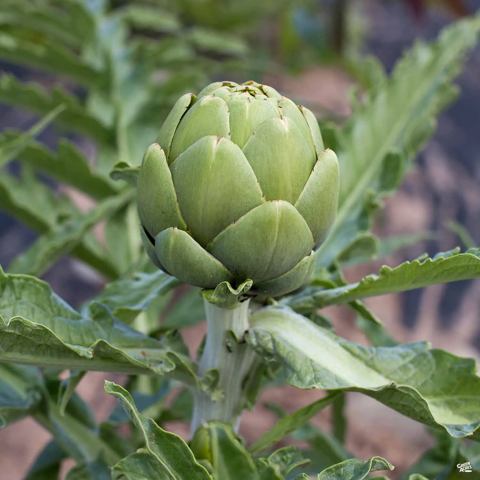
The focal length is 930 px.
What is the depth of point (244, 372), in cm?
51.9
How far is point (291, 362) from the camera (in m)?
0.470
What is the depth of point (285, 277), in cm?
45.8
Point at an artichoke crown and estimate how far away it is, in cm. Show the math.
Position in the image: (238, 189)
Opposite edges: (228, 280), (249, 81)
Apparent size = sqrt((249 - 228)^2 + (280 - 81)^2) = 200 px
Real size ≈ 9.5 cm
Depth = focal length * real size / apparent size = 930 * 9.5 / 200 = 44.2 cm
